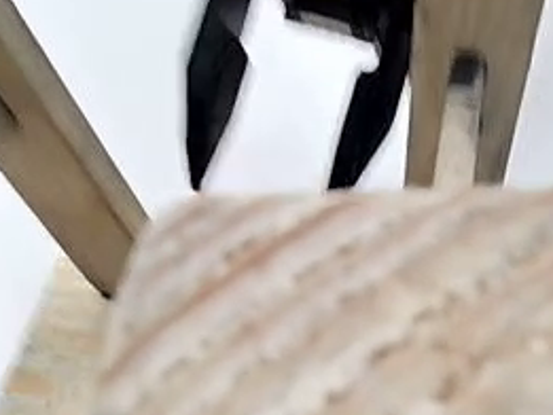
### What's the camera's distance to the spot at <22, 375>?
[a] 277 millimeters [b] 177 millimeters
a

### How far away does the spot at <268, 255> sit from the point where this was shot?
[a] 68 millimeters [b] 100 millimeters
a

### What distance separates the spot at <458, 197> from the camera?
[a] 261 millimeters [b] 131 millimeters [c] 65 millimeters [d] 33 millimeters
c

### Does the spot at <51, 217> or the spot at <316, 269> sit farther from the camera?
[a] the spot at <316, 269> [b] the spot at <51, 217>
b

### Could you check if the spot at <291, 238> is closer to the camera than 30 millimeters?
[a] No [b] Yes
a

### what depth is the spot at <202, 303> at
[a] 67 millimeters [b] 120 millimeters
a

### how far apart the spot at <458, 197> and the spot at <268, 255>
21 millimeters.

